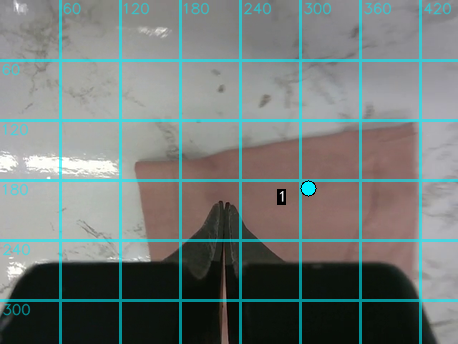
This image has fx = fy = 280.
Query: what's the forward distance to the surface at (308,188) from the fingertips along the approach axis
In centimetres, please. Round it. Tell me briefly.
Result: 6 centimeters more.
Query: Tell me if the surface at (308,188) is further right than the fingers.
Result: Yes.
